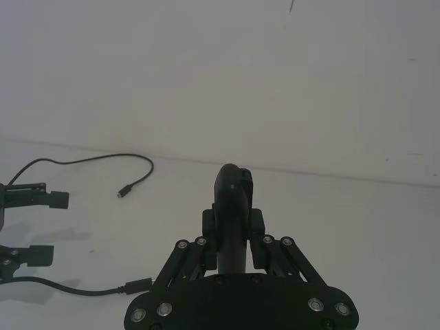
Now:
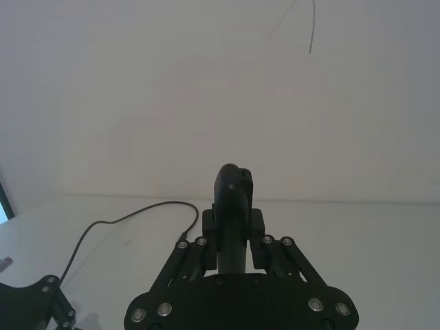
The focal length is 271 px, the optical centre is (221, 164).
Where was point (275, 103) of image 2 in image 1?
[248, 60]
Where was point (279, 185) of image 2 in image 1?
[242, 149]
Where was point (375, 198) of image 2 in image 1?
[332, 170]
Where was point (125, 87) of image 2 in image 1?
[83, 19]
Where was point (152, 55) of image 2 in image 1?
out of view
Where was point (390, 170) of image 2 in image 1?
[350, 145]
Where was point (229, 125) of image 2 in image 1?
[197, 79]
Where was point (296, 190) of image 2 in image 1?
[259, 155]
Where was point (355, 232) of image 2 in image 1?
[309, 199]
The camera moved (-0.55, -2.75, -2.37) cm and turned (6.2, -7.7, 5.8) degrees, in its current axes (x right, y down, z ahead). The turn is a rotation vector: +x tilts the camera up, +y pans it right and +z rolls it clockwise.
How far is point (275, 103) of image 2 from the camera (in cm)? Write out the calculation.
In image 1: (248, 60)
Lens distortion: small
Without the rotation = (248, 60) rotated by (-6.2, 7.7, -5.8) degrees = (275, 87)
Disparity in y = 87 - 103 = -16 px
Pixels from centre = 87 - 164 = -77 px
Depth = (focal length * move down - pixels from centre * move ahead) / disparity = (271 * (-2.75) - (-77) * (-2.37)) / (-16) = (-745.25 - 182.49) / (-16) = -927.74 / (-16) = 58.0 cm
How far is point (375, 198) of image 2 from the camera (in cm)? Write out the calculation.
In image 1: (332, 170)
Lens distortion: small
Without the rotation = (332, 170) rotated by (-6.2, 7.7, -5.8) degrees = (380, 187)
Disparity in y = 187 - 198 = -11 px
Pixels from centre = 187 - 164 = 23 px
Depth = (focal length * move down - pixels from centre * move ahead) / disparity = (271 * (-2.75) - 23 * (-2.37)) / (-11) = (-745.25 - (-54.51)) / (-11) = -690.74 / (-11) = 62.8 cm
